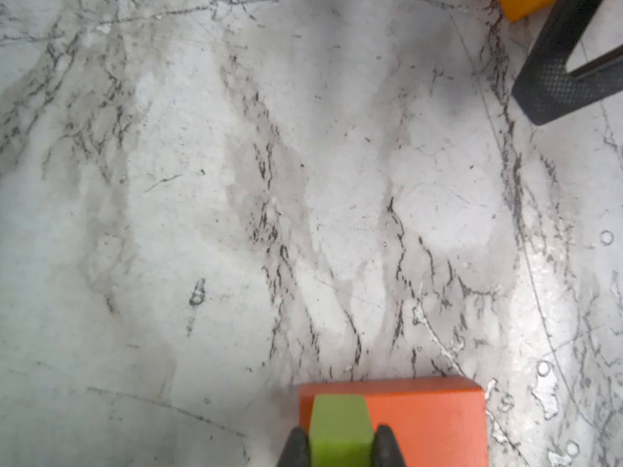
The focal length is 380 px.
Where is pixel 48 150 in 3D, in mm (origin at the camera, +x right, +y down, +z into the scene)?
(-89, -26, 135)

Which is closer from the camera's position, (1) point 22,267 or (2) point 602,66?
(2) point 602,66

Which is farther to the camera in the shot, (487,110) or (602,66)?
(487,110)

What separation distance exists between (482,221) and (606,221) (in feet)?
0.166

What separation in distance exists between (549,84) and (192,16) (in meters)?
0.122

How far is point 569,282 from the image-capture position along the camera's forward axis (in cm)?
13.7

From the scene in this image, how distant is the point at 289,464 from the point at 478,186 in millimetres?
109

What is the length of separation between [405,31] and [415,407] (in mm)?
126

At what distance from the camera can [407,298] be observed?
0.135 m

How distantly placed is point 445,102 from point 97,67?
0.126 m

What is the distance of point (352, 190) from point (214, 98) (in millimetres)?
59

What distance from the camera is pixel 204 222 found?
0.134 metres

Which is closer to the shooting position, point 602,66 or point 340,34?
point 602,66

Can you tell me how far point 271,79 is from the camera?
140mm

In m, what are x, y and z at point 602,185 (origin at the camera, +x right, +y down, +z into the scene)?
(0.114, -0.018, 0.141)

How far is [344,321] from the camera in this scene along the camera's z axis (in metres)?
0.133

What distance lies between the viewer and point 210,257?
13.3cm

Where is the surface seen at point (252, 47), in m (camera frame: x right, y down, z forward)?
(-0.021, -0.064, 0.140)

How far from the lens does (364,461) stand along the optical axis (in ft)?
0.276

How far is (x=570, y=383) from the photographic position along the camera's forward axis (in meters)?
0.134

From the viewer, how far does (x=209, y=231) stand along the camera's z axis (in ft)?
0.440
